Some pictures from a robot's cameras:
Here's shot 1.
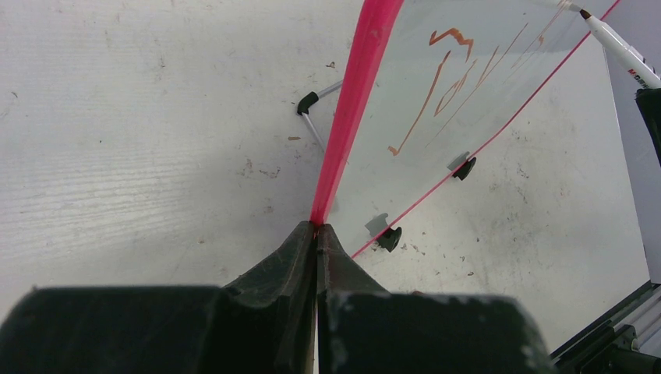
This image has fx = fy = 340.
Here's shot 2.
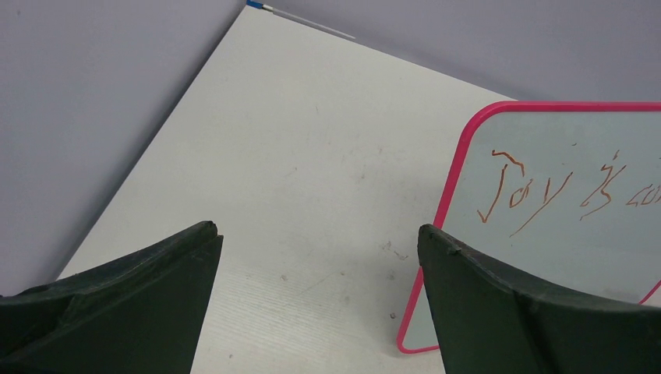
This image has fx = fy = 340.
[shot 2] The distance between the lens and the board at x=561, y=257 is 33.2 centimeters.
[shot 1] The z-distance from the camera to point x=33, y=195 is 22.6 centimeters.
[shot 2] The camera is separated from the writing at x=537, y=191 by 26.8 centimeters.
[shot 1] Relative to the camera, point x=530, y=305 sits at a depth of 47.6 centimeters.
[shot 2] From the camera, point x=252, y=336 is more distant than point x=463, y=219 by 9.7 centimeters.
